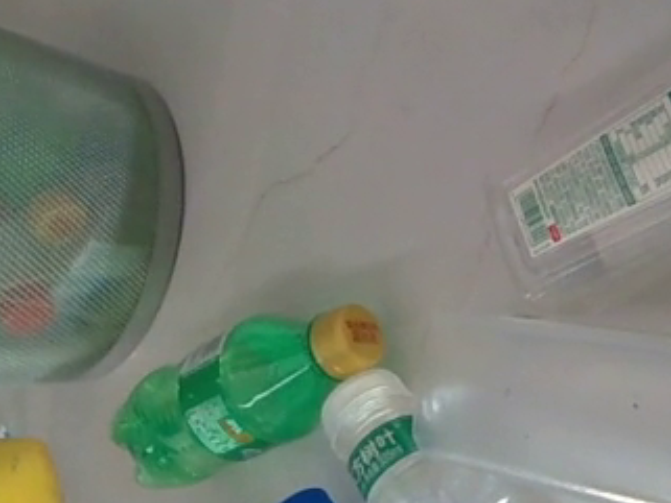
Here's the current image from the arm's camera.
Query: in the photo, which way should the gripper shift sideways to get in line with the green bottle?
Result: left
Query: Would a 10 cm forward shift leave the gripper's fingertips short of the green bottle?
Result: Yes.
